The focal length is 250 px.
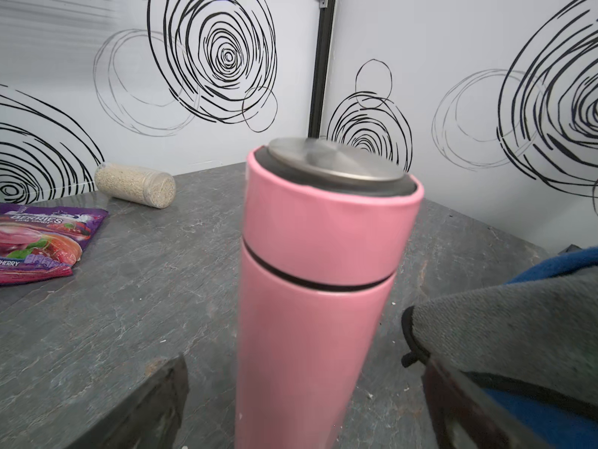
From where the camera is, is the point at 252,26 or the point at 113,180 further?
the point at 252,26

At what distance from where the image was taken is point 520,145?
509 mm

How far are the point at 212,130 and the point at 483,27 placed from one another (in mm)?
641

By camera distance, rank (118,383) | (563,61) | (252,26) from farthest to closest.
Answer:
(252,26), (563,61), (118,383)

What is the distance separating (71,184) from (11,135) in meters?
0.109

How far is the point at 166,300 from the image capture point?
31.4 cm

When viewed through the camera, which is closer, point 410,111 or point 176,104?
point 176,104

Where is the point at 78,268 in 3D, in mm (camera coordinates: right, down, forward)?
(-298, 56, 345)

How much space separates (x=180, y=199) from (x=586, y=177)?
77.5 centimetres

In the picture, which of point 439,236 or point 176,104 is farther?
point 176,104

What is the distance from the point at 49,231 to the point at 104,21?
370 mm

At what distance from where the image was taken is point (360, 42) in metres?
0.708

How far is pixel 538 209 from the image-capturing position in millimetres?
514

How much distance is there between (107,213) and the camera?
0.445m

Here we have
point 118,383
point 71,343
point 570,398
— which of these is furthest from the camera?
point 71,343

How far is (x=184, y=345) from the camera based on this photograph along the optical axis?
26.8 centimetres

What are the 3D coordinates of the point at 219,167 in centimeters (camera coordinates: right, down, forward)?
(-21.0, -14.2, 67.6)

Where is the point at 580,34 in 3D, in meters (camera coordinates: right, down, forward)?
(0.476, -0.300, 0.416)

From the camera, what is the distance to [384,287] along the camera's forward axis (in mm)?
85

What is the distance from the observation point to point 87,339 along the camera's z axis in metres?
0.265

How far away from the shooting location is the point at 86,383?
232mm

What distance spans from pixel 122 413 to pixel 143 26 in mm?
649

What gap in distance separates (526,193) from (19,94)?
0.966m
